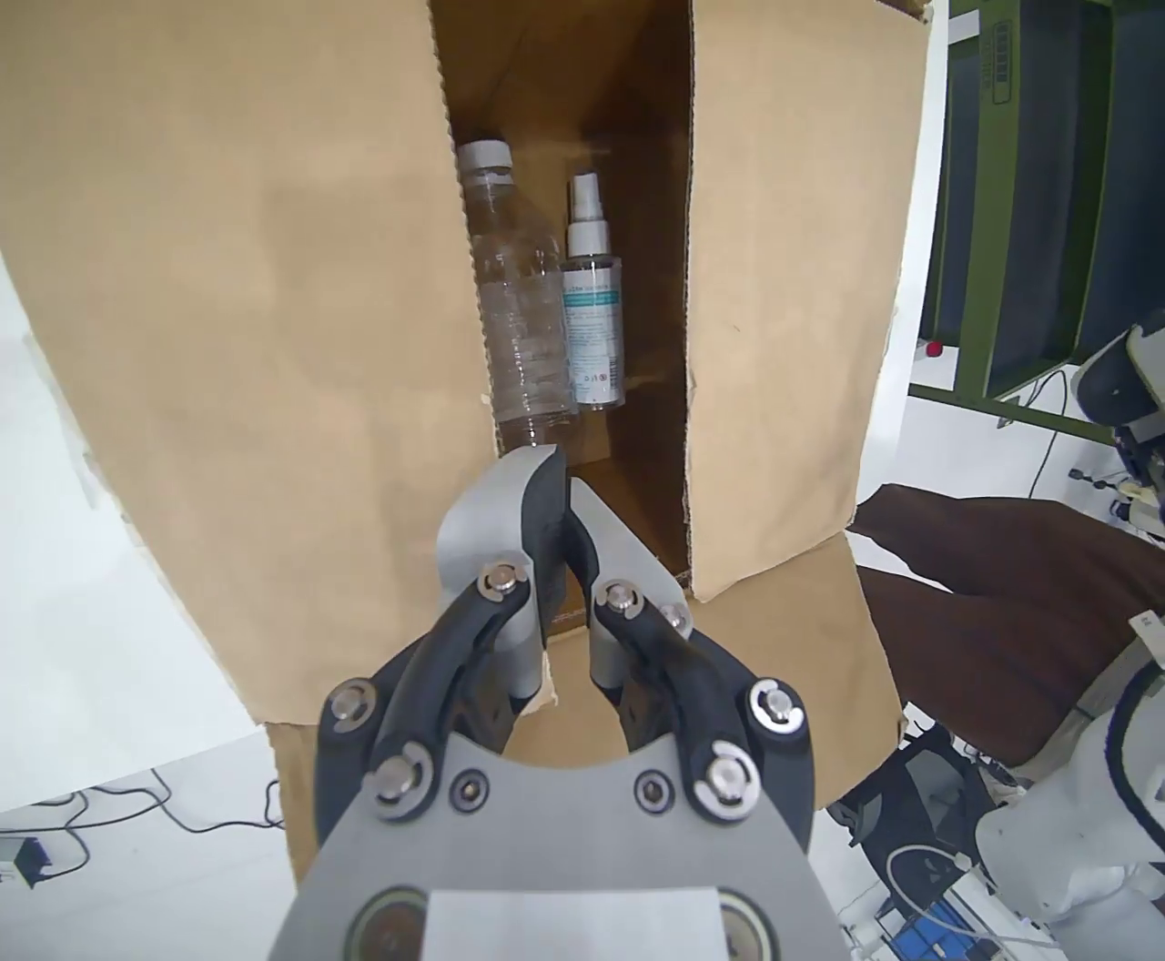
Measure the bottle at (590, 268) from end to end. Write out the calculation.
Actual size ≈ 14.1 cm
Opposite edges: (588, 173), (595, 409)
Apparent size = √((595 − 588)² + (409 − 173)²) = 236 px
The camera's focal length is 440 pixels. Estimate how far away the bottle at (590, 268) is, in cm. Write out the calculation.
Distance from the camera = focal length × actual size / apparent size = 440 × 14.1 / 236 = 26.3 cm
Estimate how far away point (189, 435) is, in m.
0.121
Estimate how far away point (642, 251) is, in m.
0.290
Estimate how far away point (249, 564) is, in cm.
14.1
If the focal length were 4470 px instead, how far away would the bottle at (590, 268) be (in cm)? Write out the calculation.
Distance from the camera = focal length × actual size / apparent size = 4470 × 14.1 / 236 = 267.1 cm
